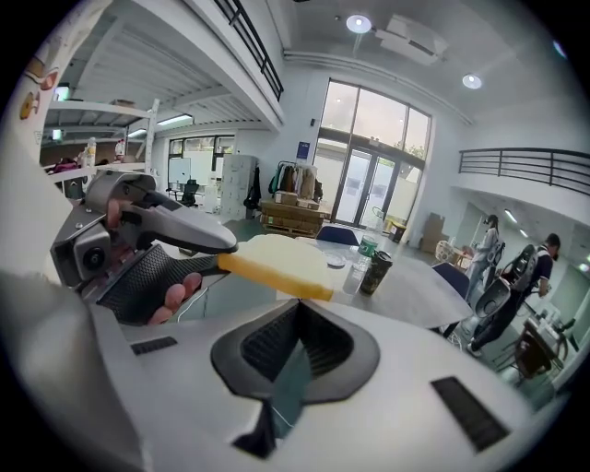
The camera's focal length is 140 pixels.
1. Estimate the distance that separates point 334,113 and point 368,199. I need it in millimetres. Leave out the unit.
2593
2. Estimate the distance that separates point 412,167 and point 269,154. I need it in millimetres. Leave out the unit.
4077
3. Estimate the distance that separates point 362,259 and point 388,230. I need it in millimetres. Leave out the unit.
3949
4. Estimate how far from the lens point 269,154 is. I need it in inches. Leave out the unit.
133.9
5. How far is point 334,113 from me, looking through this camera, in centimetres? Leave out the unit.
306.1
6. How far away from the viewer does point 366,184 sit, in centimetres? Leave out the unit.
359.3
